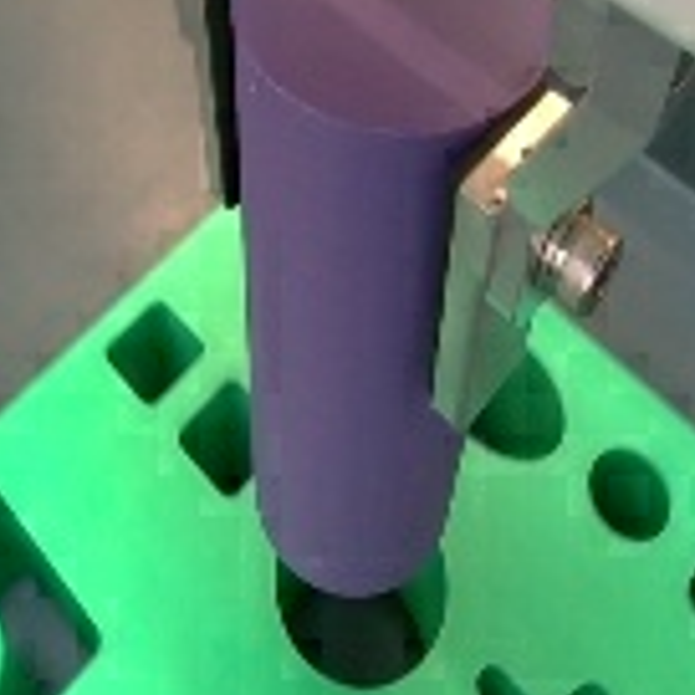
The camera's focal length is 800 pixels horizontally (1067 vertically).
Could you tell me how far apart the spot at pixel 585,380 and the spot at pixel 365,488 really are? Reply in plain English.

It's about 5.9 inches.

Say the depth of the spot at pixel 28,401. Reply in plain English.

About 10.5 inches.

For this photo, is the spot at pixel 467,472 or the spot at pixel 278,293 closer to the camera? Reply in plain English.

That would be the spot at pixel 278,293.

